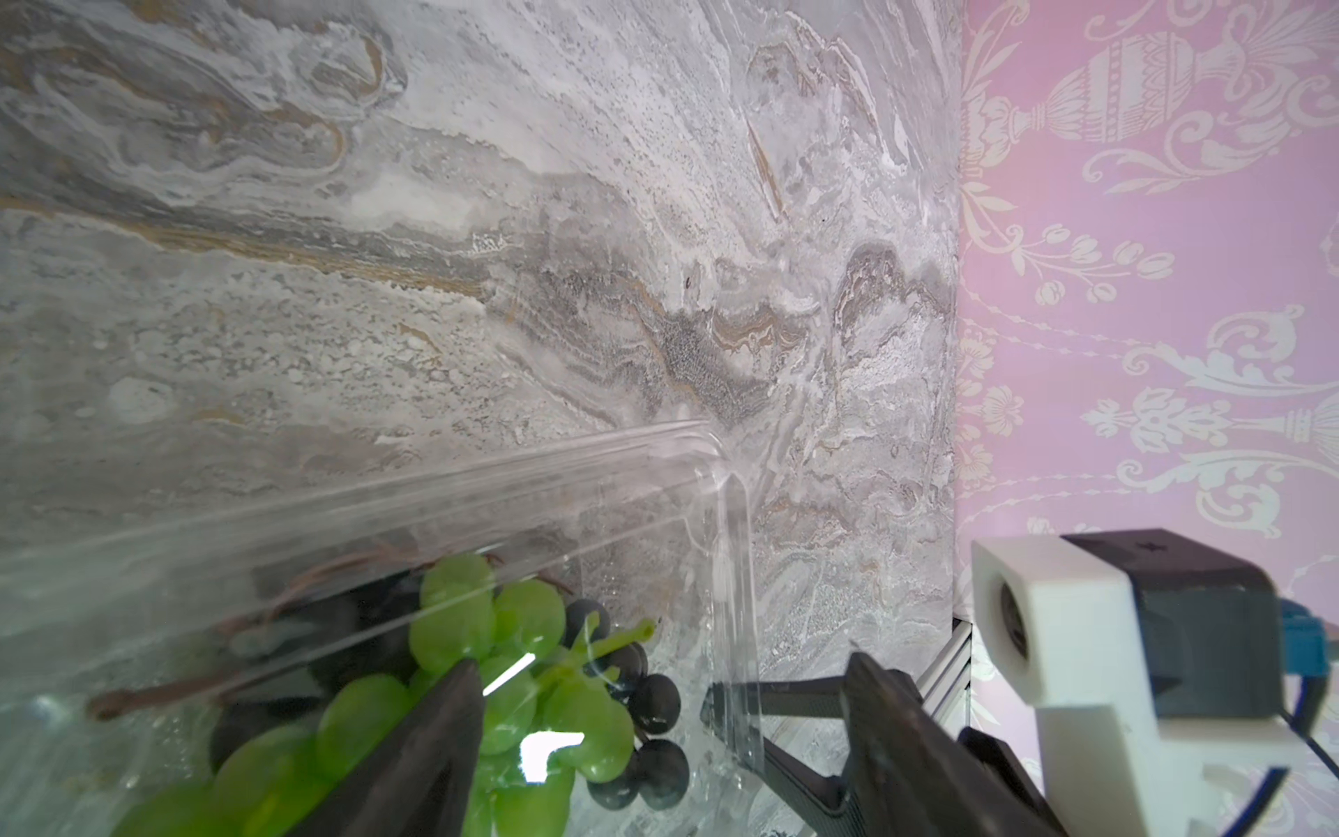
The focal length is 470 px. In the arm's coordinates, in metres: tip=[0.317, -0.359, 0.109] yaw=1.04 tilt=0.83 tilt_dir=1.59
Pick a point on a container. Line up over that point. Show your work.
Container: pixel (188, 632)
Spot straight below the gripper: (479, 550)
Error right in the image ≈ -0.072 m
Error up in the image ≈ 0.001 m
Image right, in the arm's axes = (cos(yaw), sin(yaw)) = (cos(1.04), sin(1.04)) = (0.506, 0.862)
Image up, in the arm's axes = (-sin(yaw), cos(yaw)) = (-0.862, 0.506)
Move = error right * image right + error up * image up = -0.072 * (0.506, 0.862) + 0.001 * (-0.862, 0.506) = (-0.037, -0.062) m
Target = tip + move = (0.317, -0.359) + (-0.037, -0.062) = (0.280, -0.421) m
Distance to move = sqrt((-0.037)^2 + (-0.062)^2) = 0.072 m
Already lined up (within 0.02 m)? 0.072 >= 0.02, so no
